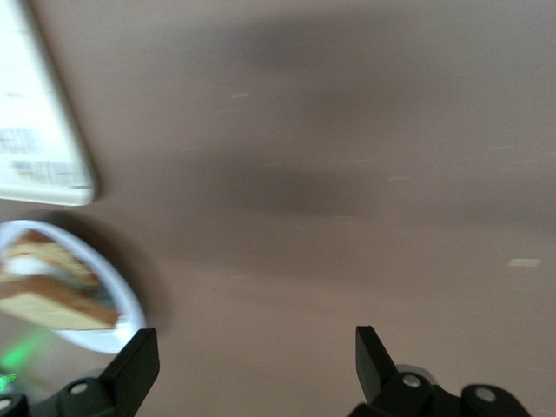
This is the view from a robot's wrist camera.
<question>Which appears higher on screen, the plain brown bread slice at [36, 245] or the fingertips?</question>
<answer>The plain brown bread slice at [36, 245] is higher in the 2D image.</answer>
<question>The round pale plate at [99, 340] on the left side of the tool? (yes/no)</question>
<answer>yes</answer>
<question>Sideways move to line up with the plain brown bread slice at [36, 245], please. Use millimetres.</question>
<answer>It's 260 millimetres to the left.</answer>
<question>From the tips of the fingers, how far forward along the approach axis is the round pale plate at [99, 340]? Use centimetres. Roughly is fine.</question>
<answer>Roughly 30 centimetres.</answer>
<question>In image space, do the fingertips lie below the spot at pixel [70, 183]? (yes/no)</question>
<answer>Yes.</answer>
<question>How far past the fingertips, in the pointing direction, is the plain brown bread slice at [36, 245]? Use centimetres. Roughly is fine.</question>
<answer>About 21 centimetres.</answer>
